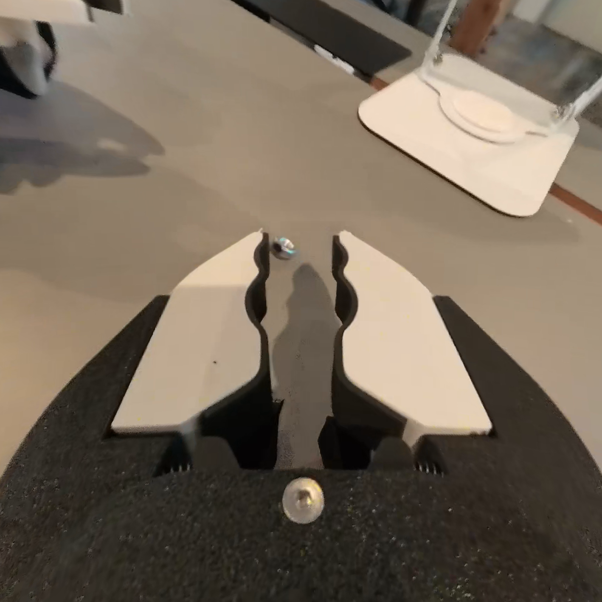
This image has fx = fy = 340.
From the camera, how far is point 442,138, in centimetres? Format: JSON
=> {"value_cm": 28.1}
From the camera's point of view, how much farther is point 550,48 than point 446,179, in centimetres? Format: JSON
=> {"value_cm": 207.6}
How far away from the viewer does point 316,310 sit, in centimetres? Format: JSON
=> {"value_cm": 18.5}
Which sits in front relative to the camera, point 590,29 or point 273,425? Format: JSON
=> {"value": "point 273,425"}
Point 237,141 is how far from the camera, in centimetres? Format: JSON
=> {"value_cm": 23.7}
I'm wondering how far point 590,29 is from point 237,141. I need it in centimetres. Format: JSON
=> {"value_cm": 373.1}
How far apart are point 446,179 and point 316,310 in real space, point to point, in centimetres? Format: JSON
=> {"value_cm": 16.6}
